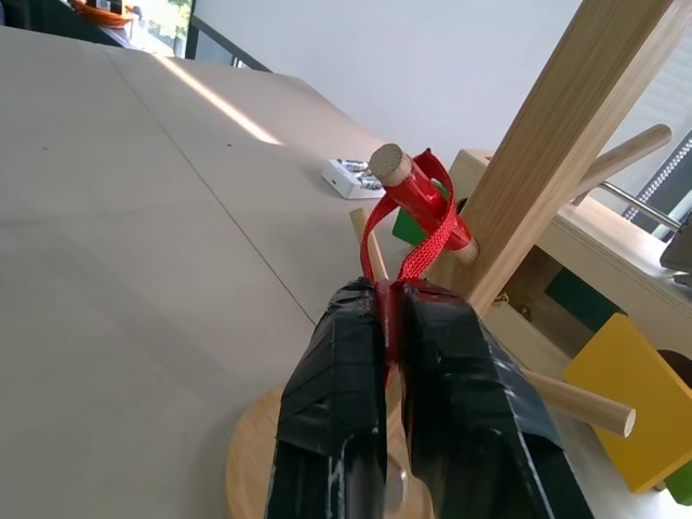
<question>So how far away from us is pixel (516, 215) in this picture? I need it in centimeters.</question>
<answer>13.0</answer>
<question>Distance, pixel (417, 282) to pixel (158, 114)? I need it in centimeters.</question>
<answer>51.8</answer>
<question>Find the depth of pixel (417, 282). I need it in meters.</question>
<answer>0.092</answer>
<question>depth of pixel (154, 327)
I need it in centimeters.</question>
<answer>26.8</answer>
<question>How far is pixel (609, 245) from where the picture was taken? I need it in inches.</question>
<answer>12.1</answer>
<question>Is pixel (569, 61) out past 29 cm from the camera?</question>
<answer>No.</answer>
